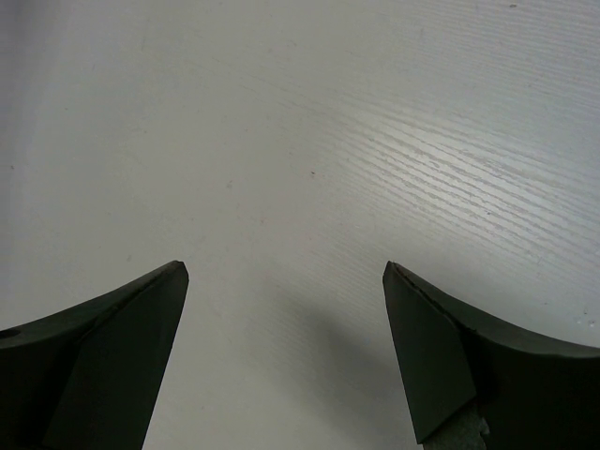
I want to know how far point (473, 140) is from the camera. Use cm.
approximately 22.3cm

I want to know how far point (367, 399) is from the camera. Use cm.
approximately 24.5cm

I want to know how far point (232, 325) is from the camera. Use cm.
approximately 28.6cm

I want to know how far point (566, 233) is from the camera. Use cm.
approximately 20.4cm

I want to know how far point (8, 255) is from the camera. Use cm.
approximately 39.7cm

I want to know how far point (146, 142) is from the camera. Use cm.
approximately 32.4cm

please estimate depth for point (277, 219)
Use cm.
approximately 27.3cm

